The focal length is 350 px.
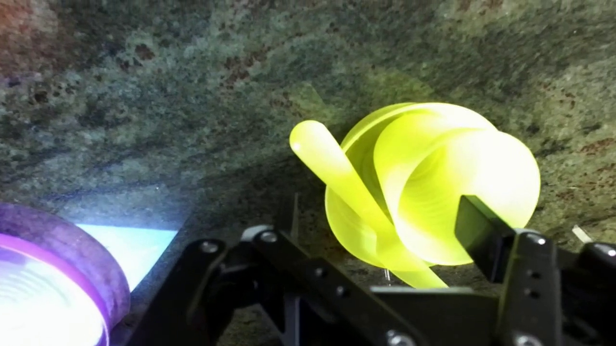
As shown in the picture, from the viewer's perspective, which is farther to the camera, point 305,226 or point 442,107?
point 305,226

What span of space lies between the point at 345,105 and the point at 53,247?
0.826ft

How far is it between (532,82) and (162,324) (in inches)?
10.59

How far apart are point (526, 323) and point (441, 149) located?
195mm

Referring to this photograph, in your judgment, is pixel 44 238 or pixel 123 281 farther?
pixel 123 281

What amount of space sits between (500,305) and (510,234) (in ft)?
0.18

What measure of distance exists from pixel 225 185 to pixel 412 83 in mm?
152

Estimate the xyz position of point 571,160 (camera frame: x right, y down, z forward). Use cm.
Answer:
(20.3, -1.1, 27.5)

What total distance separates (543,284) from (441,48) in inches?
7.19

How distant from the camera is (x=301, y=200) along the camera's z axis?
275 millimetres

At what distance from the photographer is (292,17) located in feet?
0.71

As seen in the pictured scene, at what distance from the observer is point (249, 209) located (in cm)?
27.6

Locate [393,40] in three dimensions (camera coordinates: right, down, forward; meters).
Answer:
(0.054, -0.087, 0.228)

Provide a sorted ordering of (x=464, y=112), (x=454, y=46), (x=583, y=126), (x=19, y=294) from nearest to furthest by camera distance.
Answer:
(x=464, y=112) → (x=454, y=46) → (x=583, y=126) → (x=19, y=294)

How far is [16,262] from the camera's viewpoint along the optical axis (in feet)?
0.91

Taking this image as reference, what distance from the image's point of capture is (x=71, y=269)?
0.904 feet

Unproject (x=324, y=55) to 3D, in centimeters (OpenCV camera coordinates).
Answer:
(0.9, -7.7, 22.9)

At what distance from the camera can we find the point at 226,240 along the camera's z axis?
286 mm

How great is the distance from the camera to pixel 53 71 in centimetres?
22.2

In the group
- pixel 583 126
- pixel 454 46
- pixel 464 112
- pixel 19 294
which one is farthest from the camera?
pixel 19 294

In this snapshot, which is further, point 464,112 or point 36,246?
point 36,246

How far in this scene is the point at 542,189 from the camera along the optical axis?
0.28m

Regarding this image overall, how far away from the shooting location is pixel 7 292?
0.29 m
